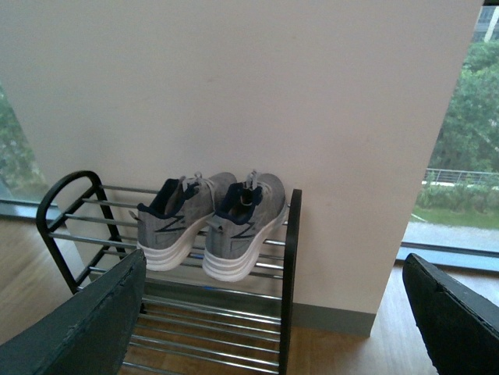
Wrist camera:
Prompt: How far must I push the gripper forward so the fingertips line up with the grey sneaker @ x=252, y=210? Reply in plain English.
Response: Roughly 0.320 meters.

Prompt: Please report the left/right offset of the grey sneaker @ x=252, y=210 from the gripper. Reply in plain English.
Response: Around 0.005 meters left.

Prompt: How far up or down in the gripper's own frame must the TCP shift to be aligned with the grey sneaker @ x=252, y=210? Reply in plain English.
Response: The gripper should go 0.193 meters down.

